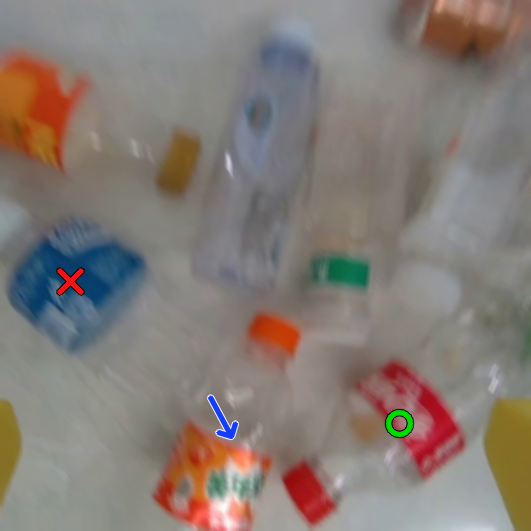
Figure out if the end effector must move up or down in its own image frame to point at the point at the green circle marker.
down
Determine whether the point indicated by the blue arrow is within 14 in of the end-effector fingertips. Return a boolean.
true
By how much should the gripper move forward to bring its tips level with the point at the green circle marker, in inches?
4.3
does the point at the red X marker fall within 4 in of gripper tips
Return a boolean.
false
